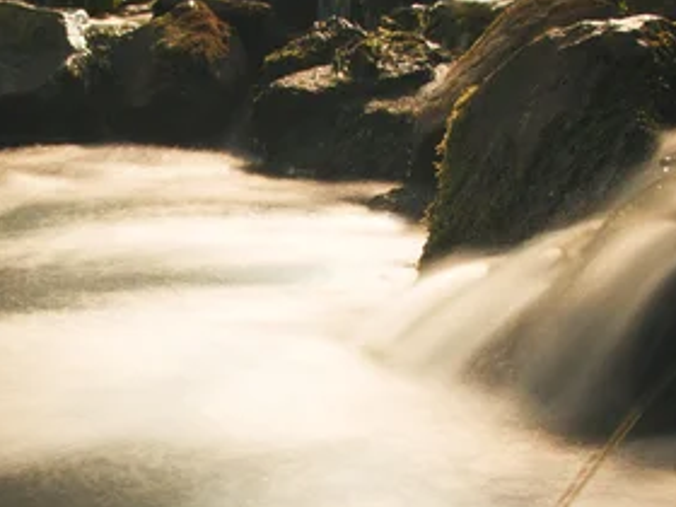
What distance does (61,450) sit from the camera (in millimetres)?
2934

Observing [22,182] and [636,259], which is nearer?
[636,259]

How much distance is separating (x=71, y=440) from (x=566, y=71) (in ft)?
7.89

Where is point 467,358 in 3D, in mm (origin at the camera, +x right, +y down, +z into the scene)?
(387, 320, 3589)

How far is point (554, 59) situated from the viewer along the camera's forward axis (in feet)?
14.8

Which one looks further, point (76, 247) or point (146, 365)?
point (76, 247)

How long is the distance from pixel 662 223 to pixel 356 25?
5908mm

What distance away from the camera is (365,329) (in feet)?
13.5

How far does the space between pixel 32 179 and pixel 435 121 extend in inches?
106

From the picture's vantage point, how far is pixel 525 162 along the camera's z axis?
14.4ft

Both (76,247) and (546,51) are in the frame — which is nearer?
(546,51)

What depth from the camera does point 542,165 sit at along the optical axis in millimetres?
4341

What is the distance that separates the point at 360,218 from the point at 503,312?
2.68 meters

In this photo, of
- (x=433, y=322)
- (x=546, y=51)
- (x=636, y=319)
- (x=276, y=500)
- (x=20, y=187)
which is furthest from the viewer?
(x=20, y=187)

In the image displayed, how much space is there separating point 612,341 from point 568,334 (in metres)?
0.15

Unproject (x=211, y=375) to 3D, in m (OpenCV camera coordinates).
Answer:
(-0.39, 0.38, 3.59)

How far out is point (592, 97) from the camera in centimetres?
433

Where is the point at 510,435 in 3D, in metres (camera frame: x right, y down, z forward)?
(0.46, 0.49, 3.17)

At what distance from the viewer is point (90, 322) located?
4239mm

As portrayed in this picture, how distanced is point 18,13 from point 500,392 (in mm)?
6723

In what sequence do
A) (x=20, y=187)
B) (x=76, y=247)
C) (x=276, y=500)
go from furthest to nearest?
(x=20, y=187) → (x=76, y=247) → (x=276, y=500)

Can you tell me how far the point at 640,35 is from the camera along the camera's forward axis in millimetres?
4412

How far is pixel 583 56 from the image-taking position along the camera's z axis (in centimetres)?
443
